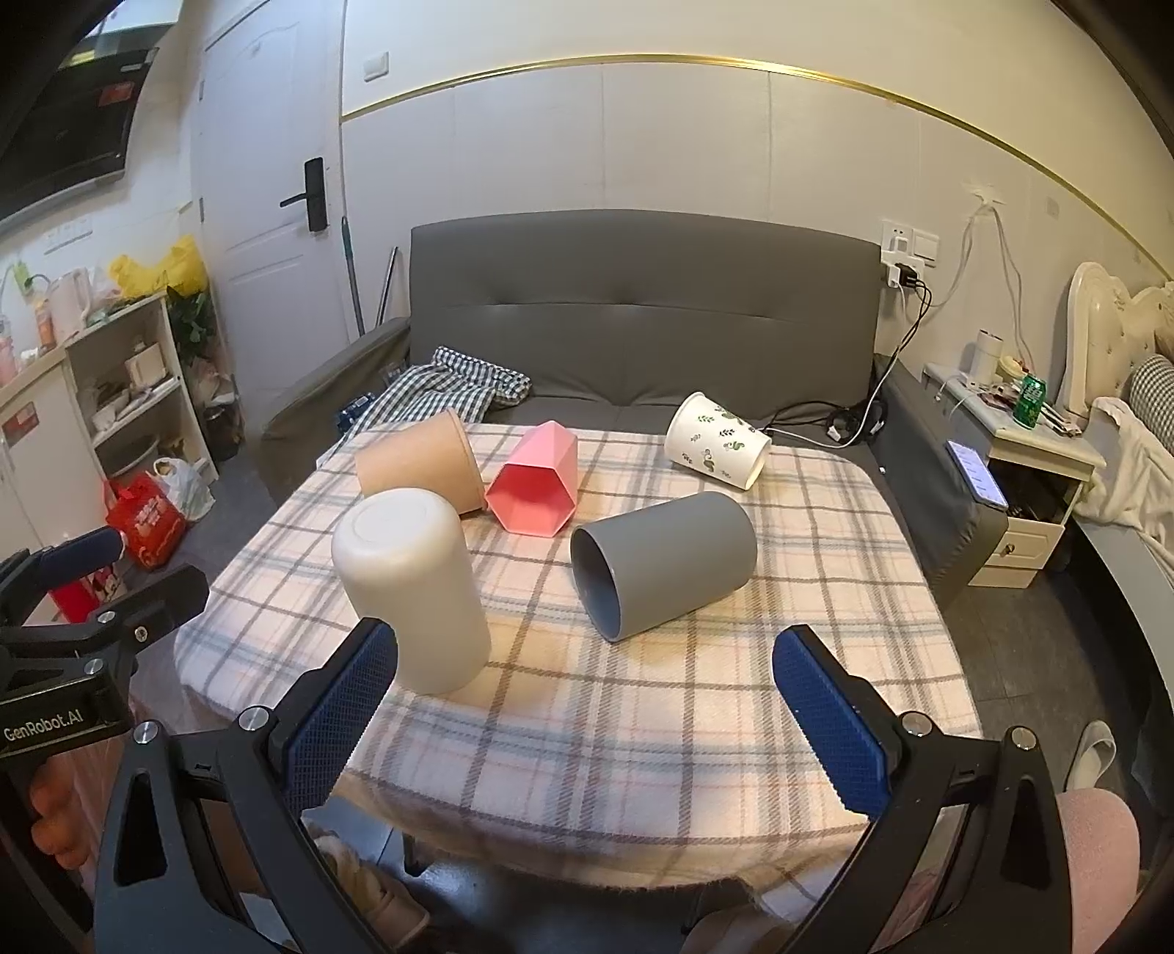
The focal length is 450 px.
- in this photo, which way does the brown cup @ <430, 455> have to slide to end up at the white paper cup @ <706, 439>: right or left?
(a) right
(b) left
- (a)
- Looking at the pink hexagonal cup @ <532, 494>, would the plaid cloth @ <650, 759> have to come closer to the camera or go farther from it to end up there?
(a) farther
(b) closer
- (a)
- The grey cup @ <646, 568> is the goal; which way does the pink hexagonal cup @ <532, 494> move relative to the camera: farther or closer?
(a) farther
(b) closer
- (b)
- Would getting the white paper cup @ <706, 439> to the plaid cloth @ <650, 759> involve moving it closer to the camera or farther from the camera?
(a) closer
(b) farther
- (a)
- The plaid cloth @ <650, 759> stays where it is. Does the brown cup @ <430, 455> need to be moved left or right to reach it?
(a) right
(b) left
- (a)
- If the robot picked up the grey cup @ <646, 568>, which horizontal direction would it need to carry it to reach the brown cup @ <430, 455>?
(a) right
(b) left
- (b)
